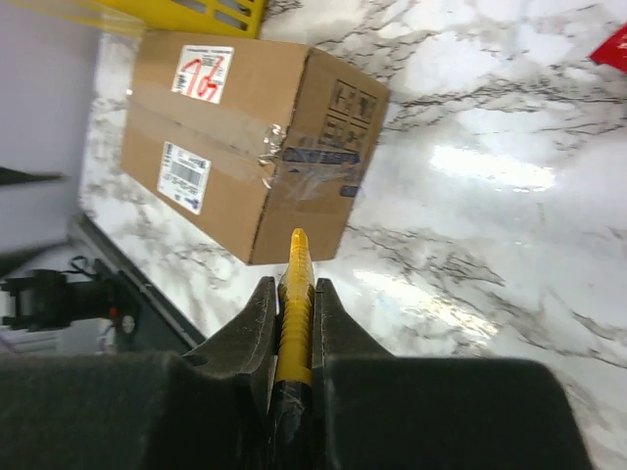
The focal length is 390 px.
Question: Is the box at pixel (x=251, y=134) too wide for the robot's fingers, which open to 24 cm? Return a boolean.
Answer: false

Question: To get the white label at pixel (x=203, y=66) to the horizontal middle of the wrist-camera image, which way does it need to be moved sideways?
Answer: right

